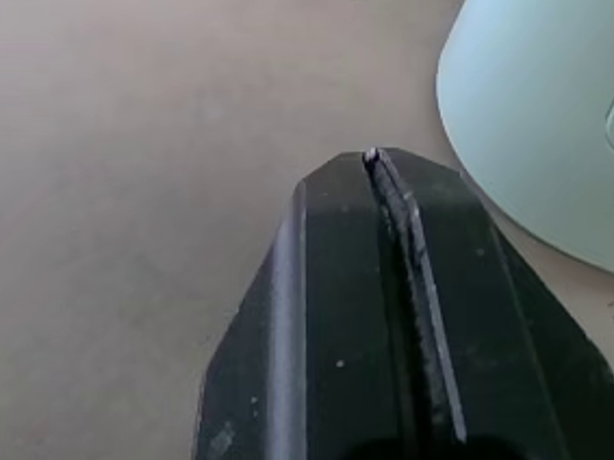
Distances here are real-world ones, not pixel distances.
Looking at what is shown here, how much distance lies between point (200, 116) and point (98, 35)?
0.033 m

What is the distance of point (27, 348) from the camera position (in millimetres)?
132

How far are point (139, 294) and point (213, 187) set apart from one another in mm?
26

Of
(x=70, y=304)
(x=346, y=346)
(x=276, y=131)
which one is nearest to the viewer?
(x=346, y=346)

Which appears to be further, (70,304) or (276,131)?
(276,131)

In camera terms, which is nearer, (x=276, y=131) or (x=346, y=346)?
(x=346, y=346)

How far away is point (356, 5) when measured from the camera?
19.3cm

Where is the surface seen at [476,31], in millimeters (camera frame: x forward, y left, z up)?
(157, -32, 38)

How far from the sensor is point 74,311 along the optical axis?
136 mm

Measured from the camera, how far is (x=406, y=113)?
171mm

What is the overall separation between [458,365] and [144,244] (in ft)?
0.300

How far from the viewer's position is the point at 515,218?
0.156m

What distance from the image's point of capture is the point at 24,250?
143 mm

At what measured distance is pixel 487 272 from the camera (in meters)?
0.071

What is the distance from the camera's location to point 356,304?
0.220 ft

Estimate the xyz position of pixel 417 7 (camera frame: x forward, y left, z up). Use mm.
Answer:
(194, -26, 52)

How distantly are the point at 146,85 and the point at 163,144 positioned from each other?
0.017 metres

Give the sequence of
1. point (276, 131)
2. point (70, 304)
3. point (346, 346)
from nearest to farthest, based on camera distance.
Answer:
point (346, 346) → point (70, 304) → point (276, 131)

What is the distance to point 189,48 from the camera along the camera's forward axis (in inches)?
7.05

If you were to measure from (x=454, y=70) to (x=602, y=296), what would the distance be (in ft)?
0.171

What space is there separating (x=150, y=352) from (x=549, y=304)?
7.7cm

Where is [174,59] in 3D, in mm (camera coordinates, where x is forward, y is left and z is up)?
(177, 28, 36)
